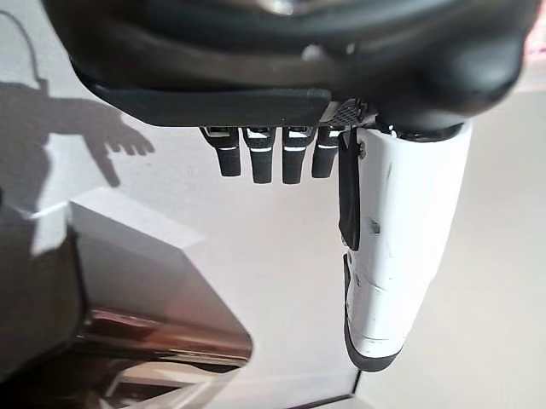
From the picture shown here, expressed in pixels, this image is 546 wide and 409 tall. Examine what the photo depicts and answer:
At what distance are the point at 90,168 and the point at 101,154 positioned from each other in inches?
1.39

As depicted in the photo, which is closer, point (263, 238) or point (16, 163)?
point (16, 163)

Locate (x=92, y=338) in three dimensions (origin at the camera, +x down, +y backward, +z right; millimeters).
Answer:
(135, -268, -184)

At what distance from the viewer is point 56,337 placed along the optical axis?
280mm

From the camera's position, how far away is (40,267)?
1.735 ft

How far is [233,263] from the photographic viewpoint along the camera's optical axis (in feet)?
2.916

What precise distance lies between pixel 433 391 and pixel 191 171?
165.3 centimetres

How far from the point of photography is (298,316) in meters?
1.211

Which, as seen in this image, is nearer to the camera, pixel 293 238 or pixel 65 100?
pixel 65 100

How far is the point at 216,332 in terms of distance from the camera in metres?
0.410

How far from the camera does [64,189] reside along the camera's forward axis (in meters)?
0.537

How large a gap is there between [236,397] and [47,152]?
0.987 metres

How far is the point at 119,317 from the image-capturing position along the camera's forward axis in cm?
29.4

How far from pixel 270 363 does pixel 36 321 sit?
33.29 inches

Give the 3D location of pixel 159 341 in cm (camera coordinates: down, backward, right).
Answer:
(16.7, -32.7, -14.4)

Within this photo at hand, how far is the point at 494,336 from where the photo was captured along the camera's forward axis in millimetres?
1288

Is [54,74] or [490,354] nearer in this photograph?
[54,74]

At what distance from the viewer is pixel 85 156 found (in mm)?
552

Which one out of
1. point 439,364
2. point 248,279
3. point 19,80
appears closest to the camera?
point 19,80

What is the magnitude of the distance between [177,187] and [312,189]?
0.572 meters

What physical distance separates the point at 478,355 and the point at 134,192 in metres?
1.653

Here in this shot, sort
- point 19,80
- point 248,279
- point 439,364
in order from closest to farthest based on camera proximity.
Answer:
point 19,80 → point 248,279 → point 439,364

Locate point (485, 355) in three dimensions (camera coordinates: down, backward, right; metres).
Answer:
(0.738, -1.300, 0.973)
